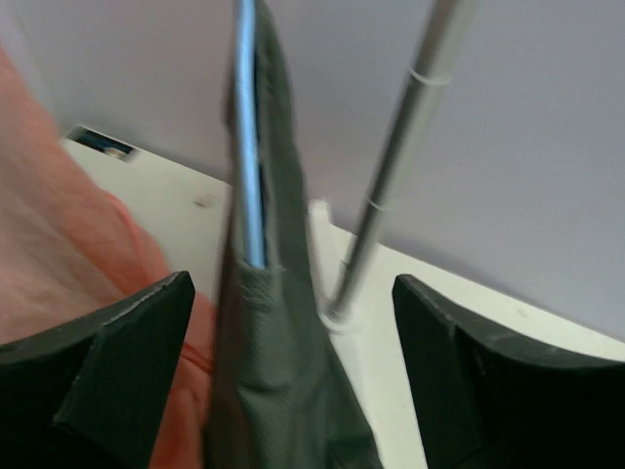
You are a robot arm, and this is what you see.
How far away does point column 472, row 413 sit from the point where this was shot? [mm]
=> That's 80 mm.
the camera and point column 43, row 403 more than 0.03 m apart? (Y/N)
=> Y
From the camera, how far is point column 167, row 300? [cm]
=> Close to 12.7 cm.
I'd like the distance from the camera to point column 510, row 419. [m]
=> Around 0.065 m.
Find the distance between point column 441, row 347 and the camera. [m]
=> Estimated at 0.098 m.
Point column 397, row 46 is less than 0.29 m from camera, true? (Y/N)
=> N
